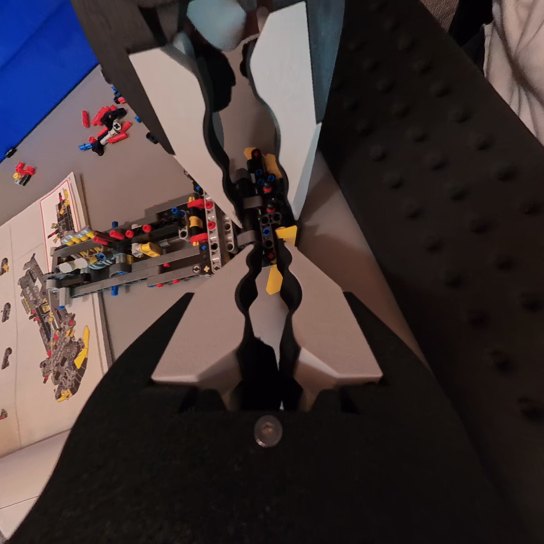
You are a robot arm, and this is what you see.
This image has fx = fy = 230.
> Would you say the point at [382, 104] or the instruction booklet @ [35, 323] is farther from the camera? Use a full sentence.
Of the point at [382, 104] and the instruction booklet @ [35, 323], the one farther from the camera is the instruction booklet @ [35, 323].
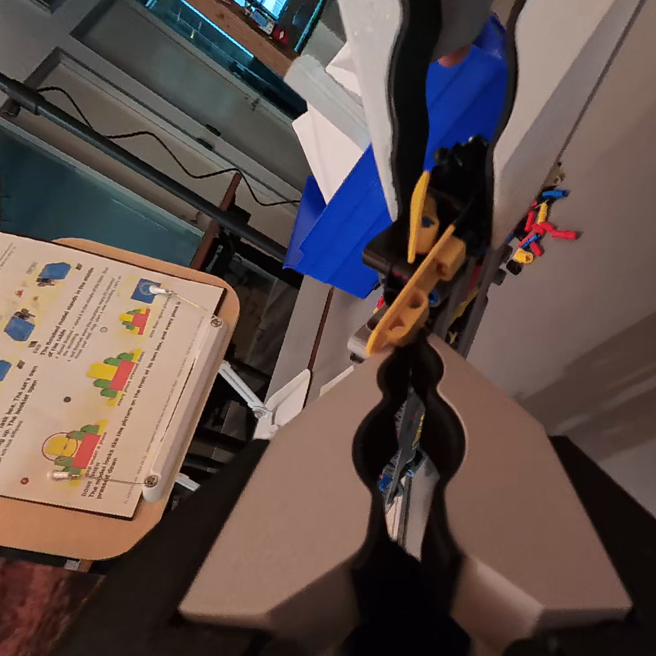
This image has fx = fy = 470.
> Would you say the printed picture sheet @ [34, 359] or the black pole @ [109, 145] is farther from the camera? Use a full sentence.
Of the printed picture sheet @ [34, 359] and the black pole @ [109, 145], the one farther from the camera is the black pole.
